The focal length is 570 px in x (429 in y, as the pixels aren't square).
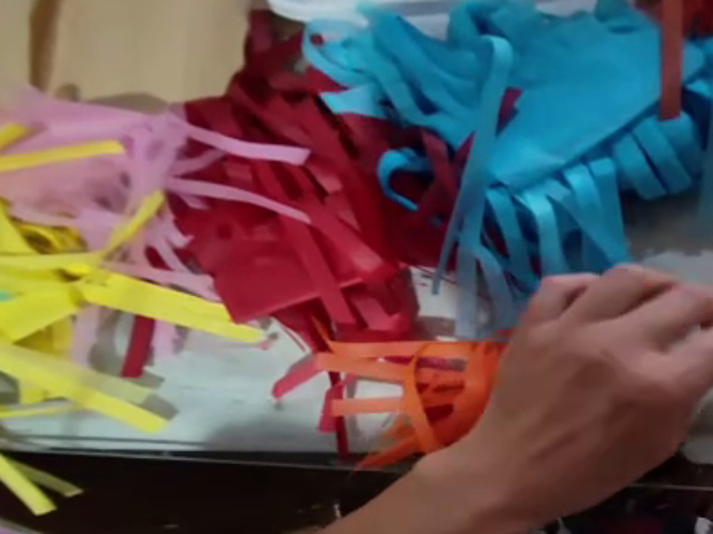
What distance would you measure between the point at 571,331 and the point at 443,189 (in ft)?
0.384

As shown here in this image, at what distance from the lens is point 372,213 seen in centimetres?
29.7

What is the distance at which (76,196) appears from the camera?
1.281ft

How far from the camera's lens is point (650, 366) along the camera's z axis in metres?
0.171

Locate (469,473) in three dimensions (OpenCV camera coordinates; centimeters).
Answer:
(3.7, 10.2, 20.4)

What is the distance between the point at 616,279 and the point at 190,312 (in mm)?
229

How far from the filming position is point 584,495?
18.2 centimetres

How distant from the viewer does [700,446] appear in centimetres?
31.2

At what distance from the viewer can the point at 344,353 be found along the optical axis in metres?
0.287

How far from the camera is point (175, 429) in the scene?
0.339 meters

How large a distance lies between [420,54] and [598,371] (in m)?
0.213

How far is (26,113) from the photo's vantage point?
41.9 centimetres

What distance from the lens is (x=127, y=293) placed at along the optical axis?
1.207 feet

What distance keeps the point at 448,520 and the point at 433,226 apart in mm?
172

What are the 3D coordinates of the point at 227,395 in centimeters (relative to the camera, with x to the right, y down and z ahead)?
(-6.6, 9.0, 33.4)

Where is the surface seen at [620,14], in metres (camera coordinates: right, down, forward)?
(0.124, -0.158, 0.286)
